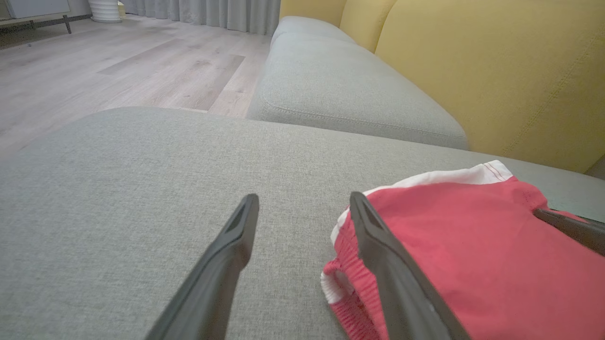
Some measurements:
Query: At what distance from the camera does the yellow backrest near (496, 71) appear? Measure in mm. A rough figure will do.
Result: It's roughly 574 mm from the lens.
Query: Distance from pixel (543, 40) to the yellow backrest near (496, 71)? Measure in mm. A rough figure will do.
Result: I get 111 mm.
Query: Pixel (363, 39) and pixel (428, 33): distance? Measure in mm. A rough figure will do.
Result: Estimated: 789 mm.
Query: Which is the more faraway one, pixel (543, 40) or pixel (128, 21)?
Result: Pixel (128, 21) is more distant.
Query: What is the distance between the camera and pixel (246, 222)? Measure in mm. A rough figure will do.
Result: 87 mm, roughly.
